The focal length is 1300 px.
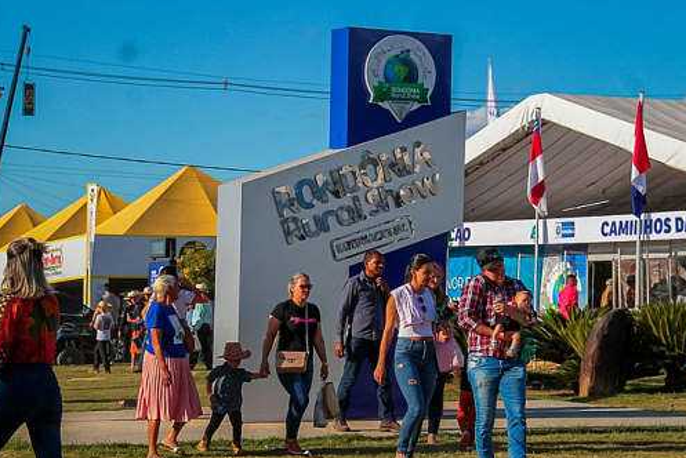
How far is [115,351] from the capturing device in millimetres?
34294

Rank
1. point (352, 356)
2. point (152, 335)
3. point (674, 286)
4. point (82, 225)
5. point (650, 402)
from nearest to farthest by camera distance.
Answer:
1. point (152, 335)
2. point (352, 356)
3. point (650, 402)
4. point (674, 286)
5. point (82, 225)

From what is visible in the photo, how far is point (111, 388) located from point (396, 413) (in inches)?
316

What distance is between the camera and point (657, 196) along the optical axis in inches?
1451

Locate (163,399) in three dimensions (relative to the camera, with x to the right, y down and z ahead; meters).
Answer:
(-1.55, 1.47, 11.26)

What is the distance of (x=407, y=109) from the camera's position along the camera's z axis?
15.6 metres

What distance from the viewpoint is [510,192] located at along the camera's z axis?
38778mm

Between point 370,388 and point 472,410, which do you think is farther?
point 370,388

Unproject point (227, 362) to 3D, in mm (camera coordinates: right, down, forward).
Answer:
(-1070, 1229, 12018)

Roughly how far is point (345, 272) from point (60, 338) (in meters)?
18.7

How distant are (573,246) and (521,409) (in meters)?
26.9

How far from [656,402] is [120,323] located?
19.0 meters

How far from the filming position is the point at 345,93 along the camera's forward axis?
15265 mm

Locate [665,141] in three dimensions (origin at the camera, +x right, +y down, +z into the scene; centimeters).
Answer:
(786, -213, 3158)

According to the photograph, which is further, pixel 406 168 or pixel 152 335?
pixel 406 168

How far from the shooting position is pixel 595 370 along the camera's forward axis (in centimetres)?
1909

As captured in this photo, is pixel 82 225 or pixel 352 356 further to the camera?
pixel 82 225

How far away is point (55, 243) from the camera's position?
56431 millimetres

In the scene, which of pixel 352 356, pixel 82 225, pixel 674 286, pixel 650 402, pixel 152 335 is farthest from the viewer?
pixel 82 225

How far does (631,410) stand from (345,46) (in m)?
5.97

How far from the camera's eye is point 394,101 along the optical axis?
15533 mm

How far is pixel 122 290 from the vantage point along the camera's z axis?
5194cm

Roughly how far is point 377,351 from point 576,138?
72.0ft
